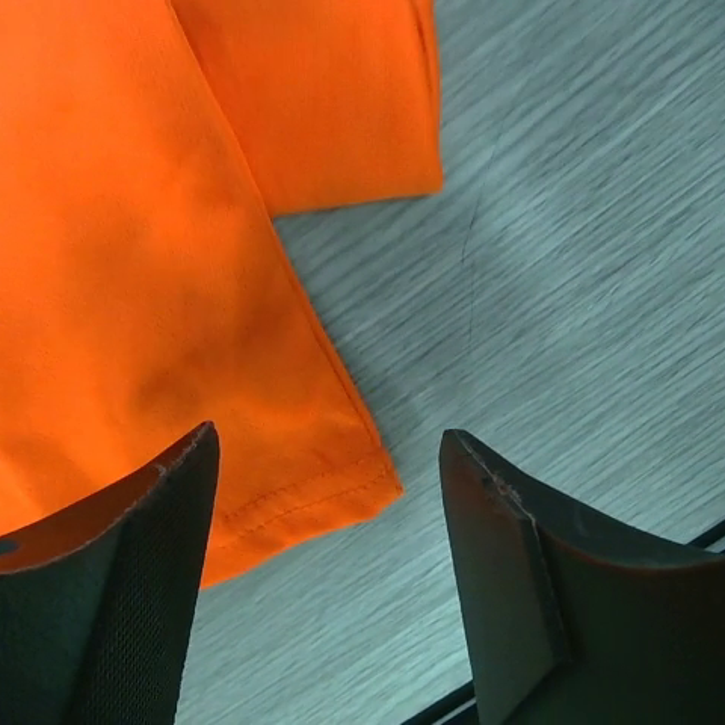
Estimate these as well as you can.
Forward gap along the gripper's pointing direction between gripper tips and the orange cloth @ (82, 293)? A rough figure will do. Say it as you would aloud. Three centimetres.
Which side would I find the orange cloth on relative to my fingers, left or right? Left.
